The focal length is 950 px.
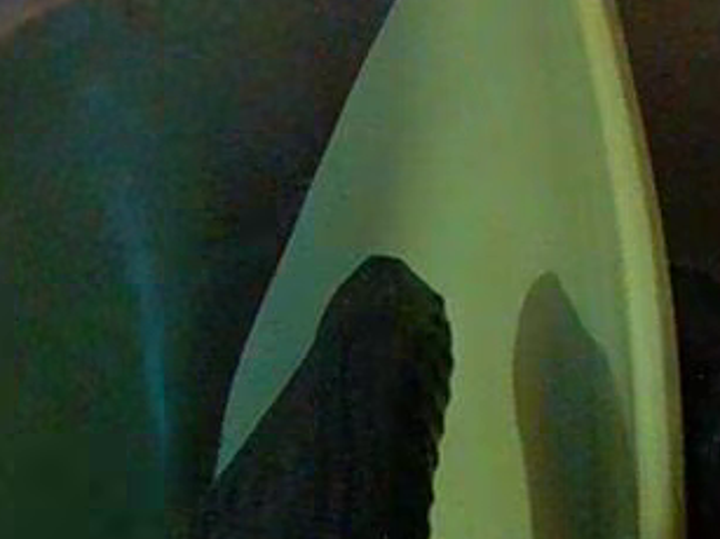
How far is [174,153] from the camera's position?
9.47 inches

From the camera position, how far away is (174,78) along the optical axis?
235mm

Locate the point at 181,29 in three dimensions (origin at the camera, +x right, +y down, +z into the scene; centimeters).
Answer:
(-4.4, -5.9, 23.3)

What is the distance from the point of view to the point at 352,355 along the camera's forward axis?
8.0 centimetres

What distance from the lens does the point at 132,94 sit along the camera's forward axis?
232mm

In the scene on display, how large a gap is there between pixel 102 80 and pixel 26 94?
0.72 inches

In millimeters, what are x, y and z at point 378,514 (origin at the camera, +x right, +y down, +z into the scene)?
(1, 17, 66)

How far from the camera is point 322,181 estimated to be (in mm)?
220

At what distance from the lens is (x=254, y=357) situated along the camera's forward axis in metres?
0.247

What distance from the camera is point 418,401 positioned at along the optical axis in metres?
0.076

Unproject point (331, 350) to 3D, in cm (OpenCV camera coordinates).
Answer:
(-0.2, 0.7, 8.2)

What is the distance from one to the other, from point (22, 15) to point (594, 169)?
0.575ft

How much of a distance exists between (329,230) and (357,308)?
0.413 ft

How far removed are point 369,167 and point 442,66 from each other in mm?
43

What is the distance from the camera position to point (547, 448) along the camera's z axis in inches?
4.22

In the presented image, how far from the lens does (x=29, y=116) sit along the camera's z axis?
0.712ft
